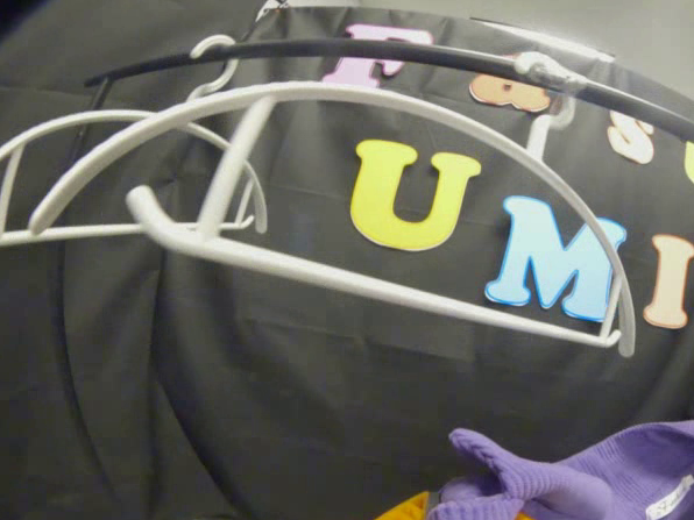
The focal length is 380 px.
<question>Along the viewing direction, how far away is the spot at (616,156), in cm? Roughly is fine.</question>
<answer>70 centimeters</answer>
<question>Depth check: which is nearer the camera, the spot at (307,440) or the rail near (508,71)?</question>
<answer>The rail near (508,71)</answer>
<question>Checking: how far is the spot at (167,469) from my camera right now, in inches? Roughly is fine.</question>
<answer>36 inches</answer>
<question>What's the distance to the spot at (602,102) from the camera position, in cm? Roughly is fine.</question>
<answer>19 centimeters</answer>
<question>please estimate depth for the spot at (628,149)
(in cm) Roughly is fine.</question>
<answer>70 centimeters</answer>
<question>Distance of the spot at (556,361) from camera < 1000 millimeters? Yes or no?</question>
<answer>Yes</answer>
